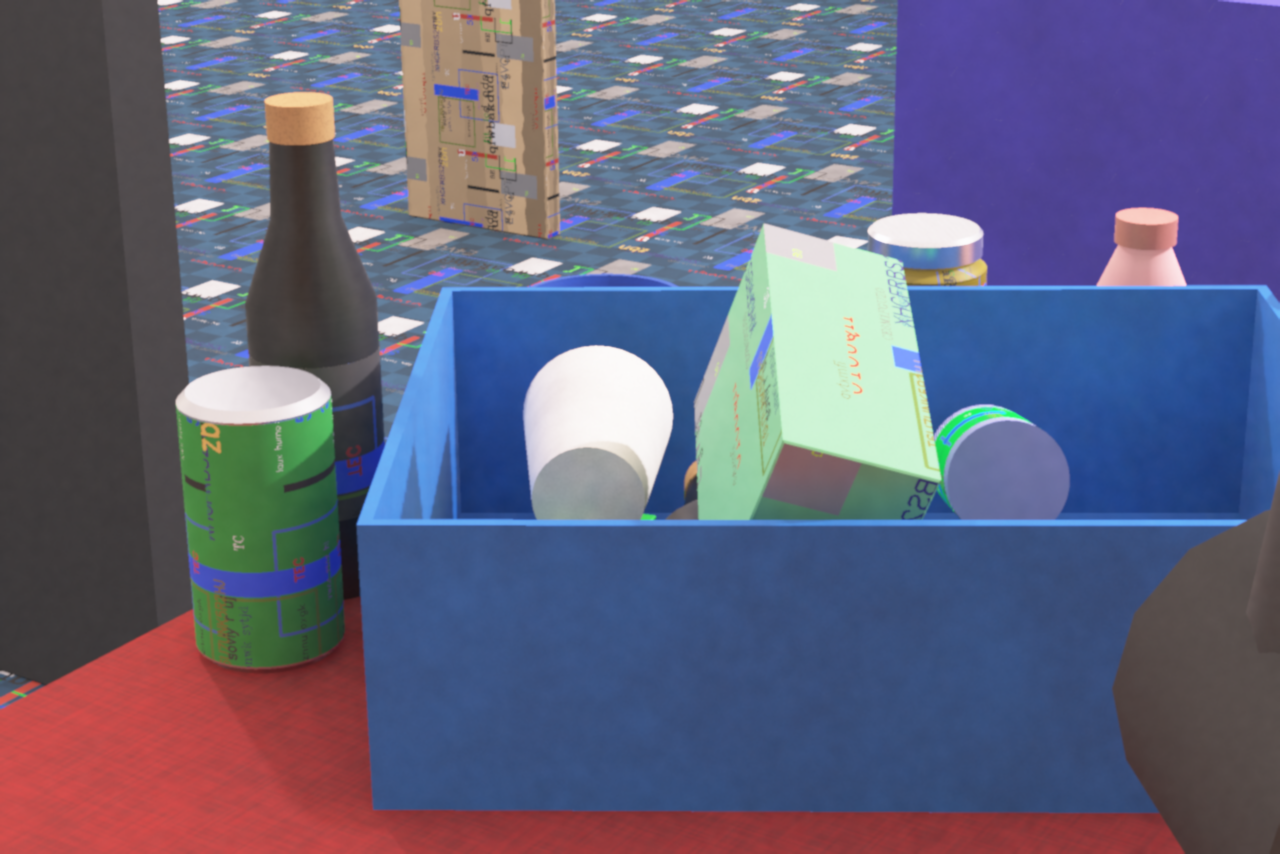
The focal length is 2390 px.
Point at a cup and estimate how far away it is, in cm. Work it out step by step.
Position in the image: (595, 435)
Edge pixels: (525, 433), (669, 433)
Span in pixels = 669 - 525 = 144 px
Real span: about 6.8 cm
Distance = focal length * real span / span in pixels = 2390 * 6.8 / 144 = 112.9 cm
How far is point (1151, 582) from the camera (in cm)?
88.5
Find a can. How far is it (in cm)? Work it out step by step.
Position in the image: (261, 518)
Edge pixels: (250, 367), (276, 672)
Span in pixels = sqrt((276 - 250)^2 + (672 - 367)^2) = 306 px
Real span: about 13.3 cm
Distance = focal length * real span / span in pixels = 2390 * 13.3 / 306 = 103.9 cm
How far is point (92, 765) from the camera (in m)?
0.96
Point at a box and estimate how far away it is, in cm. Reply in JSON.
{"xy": [815, 392], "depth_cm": 91.3}
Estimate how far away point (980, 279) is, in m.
1.20
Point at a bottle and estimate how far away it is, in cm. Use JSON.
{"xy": [999, 466], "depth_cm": 102.9}
